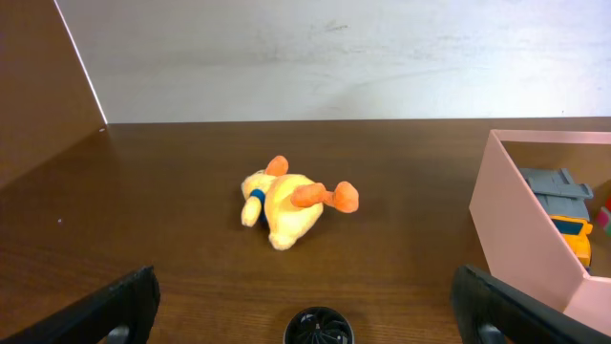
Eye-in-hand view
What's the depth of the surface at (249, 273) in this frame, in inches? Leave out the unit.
12.1
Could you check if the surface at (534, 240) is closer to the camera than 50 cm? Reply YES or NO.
YES
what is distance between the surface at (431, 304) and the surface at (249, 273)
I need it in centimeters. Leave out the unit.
17.1
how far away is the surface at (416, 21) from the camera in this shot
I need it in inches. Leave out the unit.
20.0
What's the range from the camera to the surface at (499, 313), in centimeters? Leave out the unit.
7.3
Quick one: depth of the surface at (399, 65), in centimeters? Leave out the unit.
54.6
